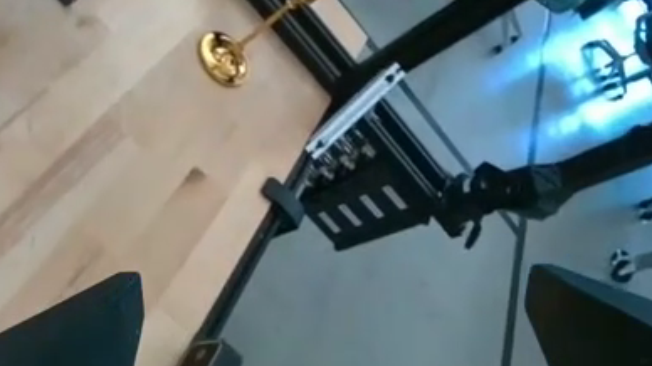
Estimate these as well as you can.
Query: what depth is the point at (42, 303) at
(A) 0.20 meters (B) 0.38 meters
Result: B
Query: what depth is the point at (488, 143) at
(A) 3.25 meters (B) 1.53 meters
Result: A
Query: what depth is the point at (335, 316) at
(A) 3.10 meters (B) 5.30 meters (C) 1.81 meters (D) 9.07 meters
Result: C
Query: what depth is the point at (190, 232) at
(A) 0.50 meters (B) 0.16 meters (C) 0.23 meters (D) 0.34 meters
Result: A
